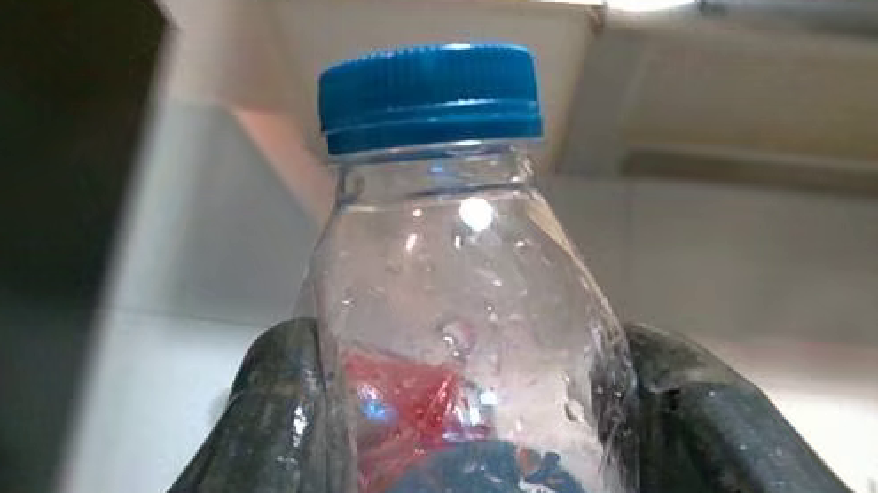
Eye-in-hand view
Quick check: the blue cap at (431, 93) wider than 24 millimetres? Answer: no
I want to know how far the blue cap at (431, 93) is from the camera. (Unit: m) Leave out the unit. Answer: 0.081
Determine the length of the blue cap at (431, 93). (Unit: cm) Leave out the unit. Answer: 2.7
